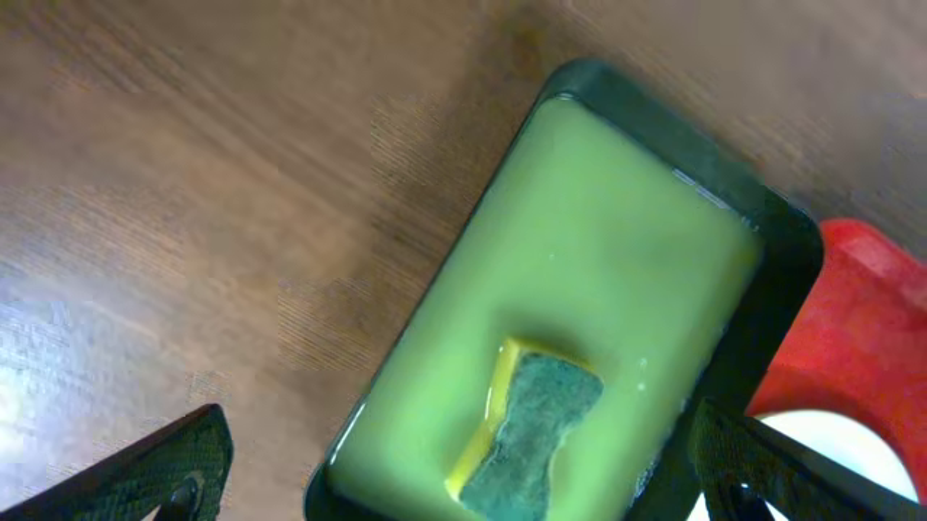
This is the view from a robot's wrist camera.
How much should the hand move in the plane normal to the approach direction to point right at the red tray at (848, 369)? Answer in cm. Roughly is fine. right 26 and down 13
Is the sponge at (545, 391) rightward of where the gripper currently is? Yes
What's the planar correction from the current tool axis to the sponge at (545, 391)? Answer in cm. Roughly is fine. right 4 and down 10
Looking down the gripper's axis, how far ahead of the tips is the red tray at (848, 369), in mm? 180
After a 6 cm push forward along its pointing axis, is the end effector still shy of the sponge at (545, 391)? Yes
